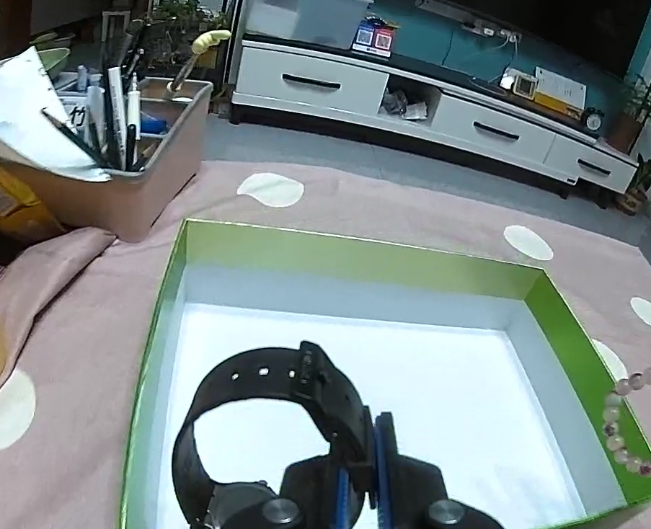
In the real scene, the spot at pixel <406, 73> and the spot at pixel <537, 371> are separated by 163.3 cm, point to point.
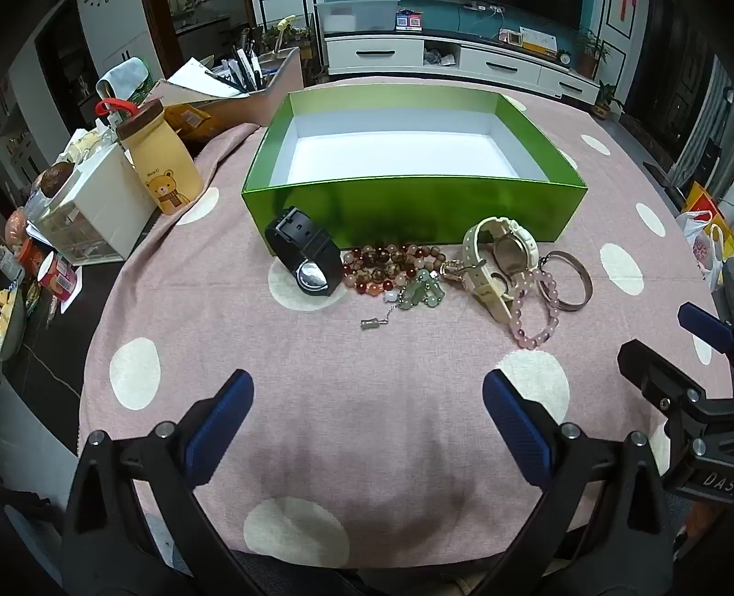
In the real scene, the spot at pixel <258, 102> and the spot at pixel <178, 153> are separated by 16.3 cm, point to point.
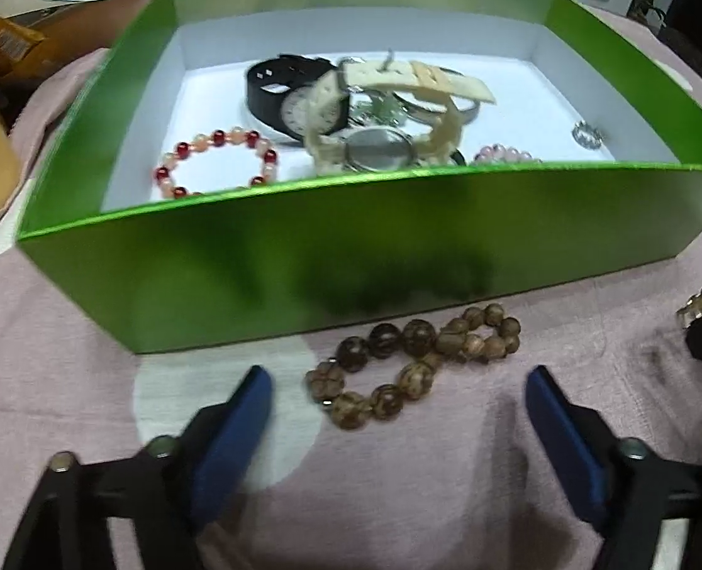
In the real scene, the spot at pixel <430, 511> and the spot at pixel <159, 234> are separated by 11.1 cm, point to point.
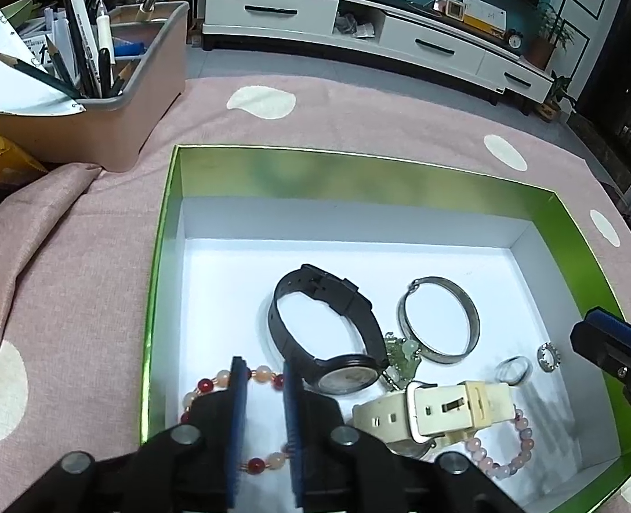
In the real scene, the spot at pixel <61, 250> and the spot at pixel <494, 422> are separated by 26.5 cm, point to point.
